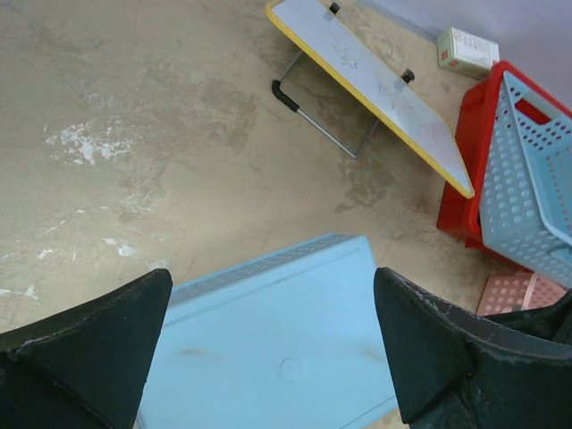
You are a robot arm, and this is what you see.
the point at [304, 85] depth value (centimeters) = 48
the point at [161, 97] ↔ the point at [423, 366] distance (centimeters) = 40
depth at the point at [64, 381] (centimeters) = 8
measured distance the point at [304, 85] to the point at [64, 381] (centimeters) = 47
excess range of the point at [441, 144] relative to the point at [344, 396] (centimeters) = 8
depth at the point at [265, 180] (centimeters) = 44
